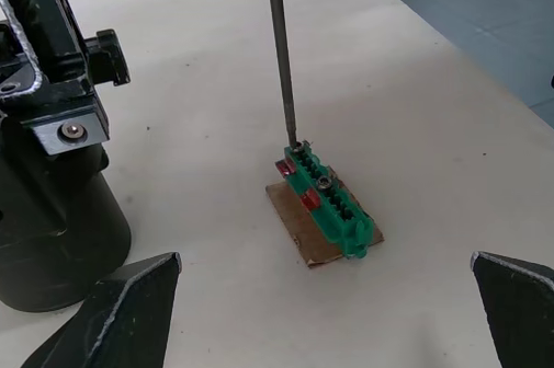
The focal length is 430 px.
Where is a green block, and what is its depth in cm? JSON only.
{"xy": [346, 227], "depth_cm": 13.2}
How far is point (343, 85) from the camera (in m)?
0.206
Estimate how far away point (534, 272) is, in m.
0.080
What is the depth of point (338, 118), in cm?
18.9
